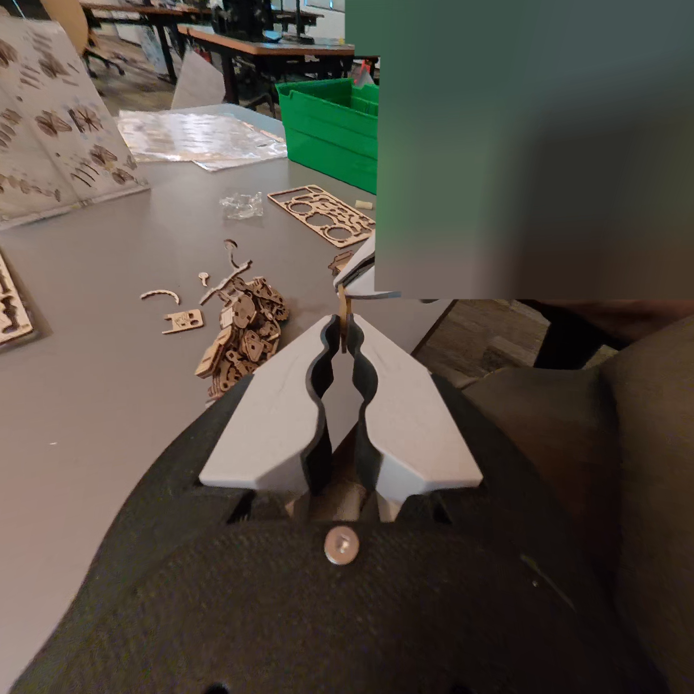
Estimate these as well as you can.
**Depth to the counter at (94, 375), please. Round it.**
The counter at (94, 375) sits about 22 centimetres away.

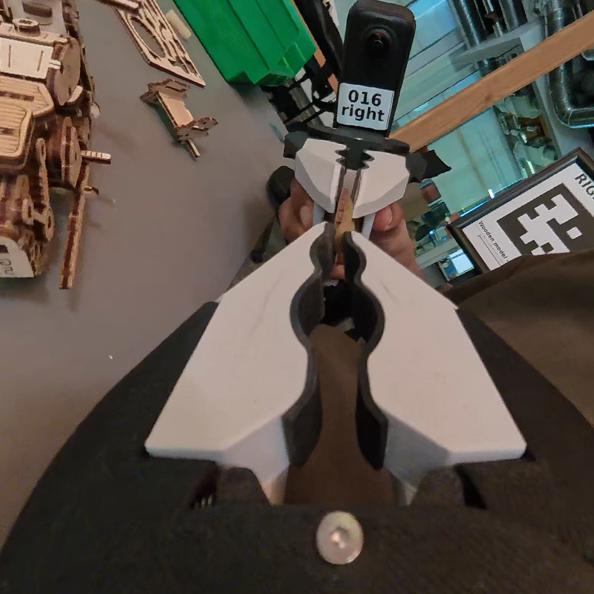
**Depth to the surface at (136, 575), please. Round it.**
The surface at (136, 575) sits about 5 centimetres away.

